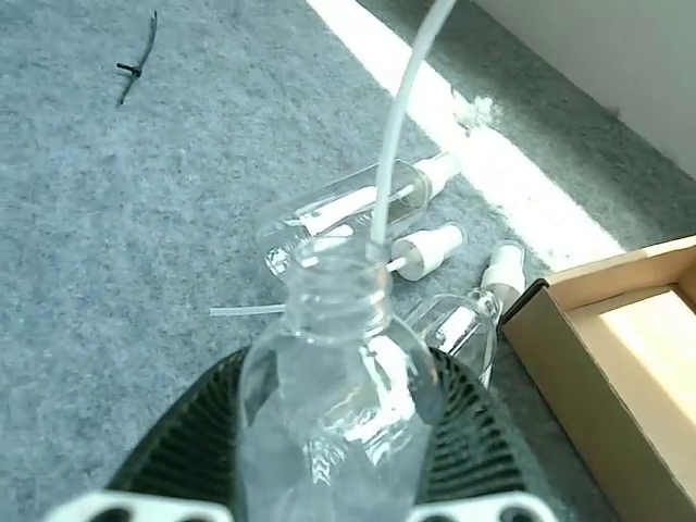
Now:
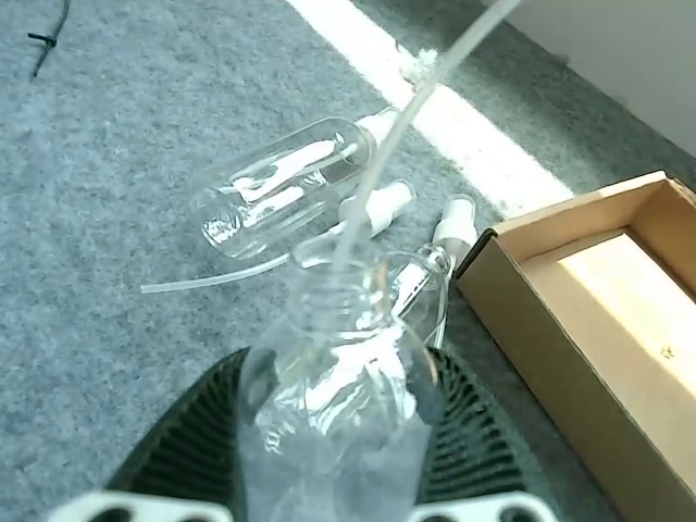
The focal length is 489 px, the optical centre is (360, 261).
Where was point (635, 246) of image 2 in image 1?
[682, 303]
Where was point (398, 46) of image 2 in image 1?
[453, 91]
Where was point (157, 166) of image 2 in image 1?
[225, 195]
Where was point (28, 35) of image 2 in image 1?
[117, 65]
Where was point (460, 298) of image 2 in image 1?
[505, 343]
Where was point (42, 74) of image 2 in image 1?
[128, 102]
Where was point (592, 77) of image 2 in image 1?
[642, 131]
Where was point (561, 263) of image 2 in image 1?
[608, 315]
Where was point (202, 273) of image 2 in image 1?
[261, 298]
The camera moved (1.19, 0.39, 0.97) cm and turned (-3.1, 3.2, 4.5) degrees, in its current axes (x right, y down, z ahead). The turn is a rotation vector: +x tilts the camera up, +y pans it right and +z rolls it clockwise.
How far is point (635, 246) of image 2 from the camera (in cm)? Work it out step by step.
Same point in image 1: (682, 303)
Lens distortion: small
Corrected for the turn = (682, 303) rotated by (3.1, -3.2, -4.5) degrees = (645, 252)
Parallax in x = 645 - 635 = 10 px
Pixels from centre = 645 - 360 = 285 px
Depth = (focal length * move right - pixels from centre * move ahead) / parallax = (489 * 1.19 - 285 * 0.97) / 10 = (581.91 - 276.45) / 10 = 305.46 / 10 = 30.5 cm
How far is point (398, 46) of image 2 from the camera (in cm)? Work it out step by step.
Same point in image 1: (453, 91)
Lens distortion: small
Corrected for the turn = (453, 91) rotated by (3.1, -3.2, -4.5) degrees = (412, 56)
Parallax in x = 412 - 398 = 14 px
Pixels from centre = 412 - 360 = 52 px
Depth = (focal length * move right - pixels from centre * move ahead) / parallax = (489 * 1.19 - 52 * 0.97) / 14 = (581.91 - 50.44) / 14 = 531.47 / 14 = 38.0 cm
